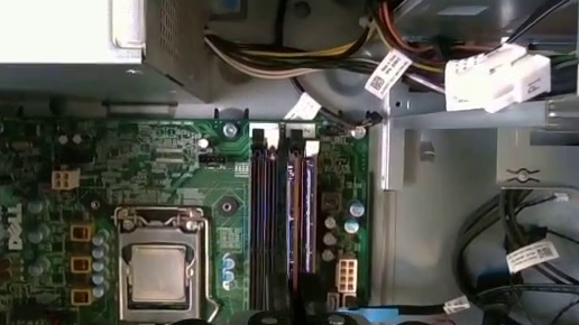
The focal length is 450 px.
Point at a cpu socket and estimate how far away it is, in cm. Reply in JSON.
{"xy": [164, 249], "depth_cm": 24.8}
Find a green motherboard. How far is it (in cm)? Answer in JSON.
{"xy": [102, 228], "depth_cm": 25.1}
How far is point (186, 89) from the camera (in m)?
0.177
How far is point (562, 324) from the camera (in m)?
0.268
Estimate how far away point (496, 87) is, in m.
0.134
